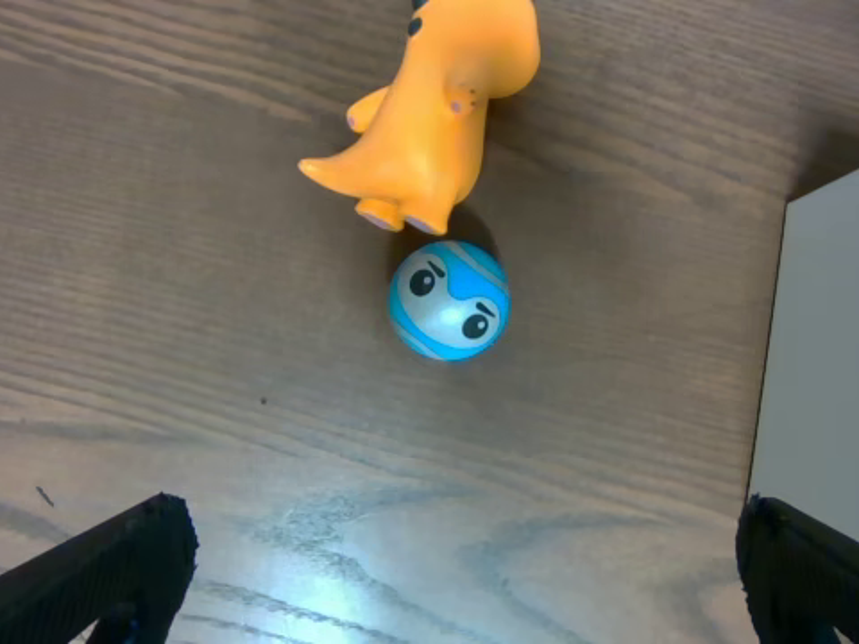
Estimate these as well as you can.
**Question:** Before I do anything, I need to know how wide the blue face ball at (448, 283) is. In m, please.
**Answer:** approx. 0.055 metres

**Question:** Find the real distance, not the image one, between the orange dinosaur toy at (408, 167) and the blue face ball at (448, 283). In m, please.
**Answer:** approx. 0.057 metres

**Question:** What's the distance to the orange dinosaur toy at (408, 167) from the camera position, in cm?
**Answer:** approx. 26.6 centimetres

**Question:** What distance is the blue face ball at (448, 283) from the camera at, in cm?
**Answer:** approx. 25.9 centimetres

